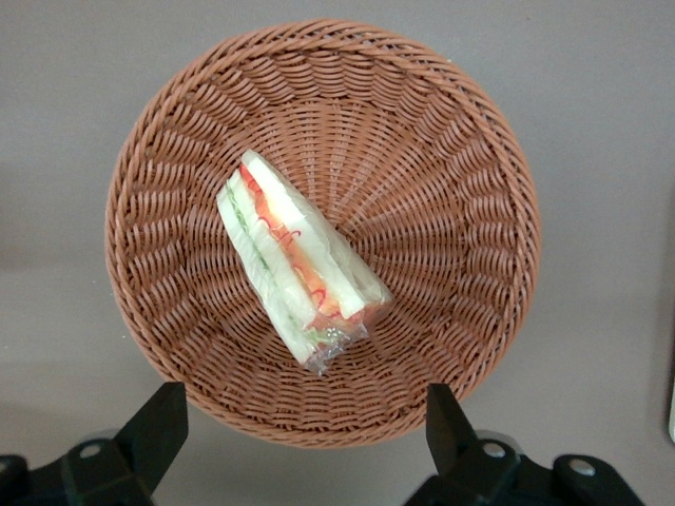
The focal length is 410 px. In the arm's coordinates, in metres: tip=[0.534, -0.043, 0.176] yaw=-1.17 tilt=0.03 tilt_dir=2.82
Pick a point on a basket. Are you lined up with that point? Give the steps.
Basket: pixel (378, 129)
Going straight down, the gripper lands at: (317, 347)
Error right in the picture ≈ 0.039 m
Error up in the picture ≈ 0.118 m
Picture right, in the arm's axes = (cos(yaw), sin(yaw)) = (cos(-1.17), sin(-1.17)) = (0.390, -0.921)
Picture up, in the arm's axes = (-sin(yaw), cos(yaw)) = (0.921, 0.390)
Move = error right * picture right + error up * picture up = 0.039 * (0.390, -0.921) + 0.118 * (0.921, 0.390) = (0.124, 0.010) m
New position = tip + move = (0.534, -0.043) + (0.124, 0.010) = (0.658, -0.033) m
Distance to move = sqrt(0.124^2 + 0.010^2) = 0.124 m
Lined up (within 0.02 m)? 0.124 >= 0.02, so no
